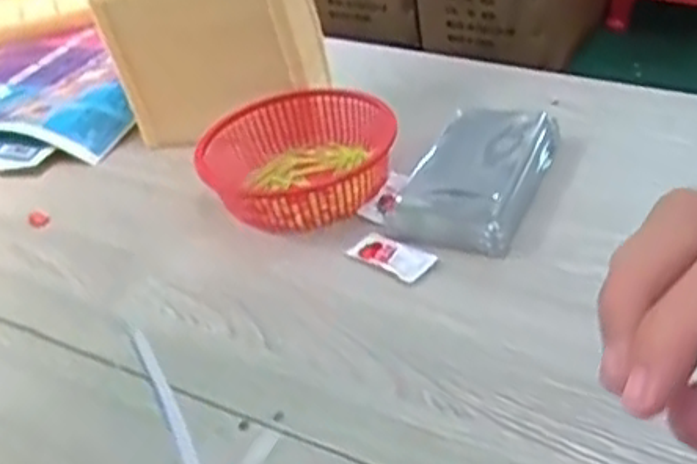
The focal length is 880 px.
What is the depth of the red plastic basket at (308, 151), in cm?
65.1
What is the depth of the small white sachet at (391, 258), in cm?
56.3
